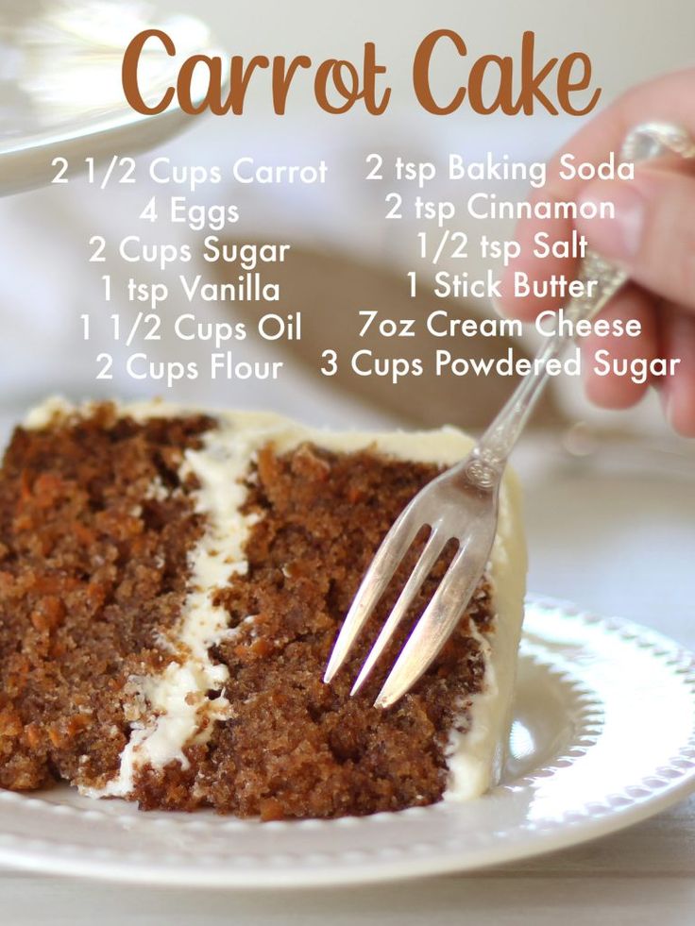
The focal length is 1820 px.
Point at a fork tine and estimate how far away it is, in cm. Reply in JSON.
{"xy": [374, 586], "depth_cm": 35.2}
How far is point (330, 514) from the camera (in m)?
0.39
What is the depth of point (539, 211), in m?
0.44
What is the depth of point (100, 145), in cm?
33.9
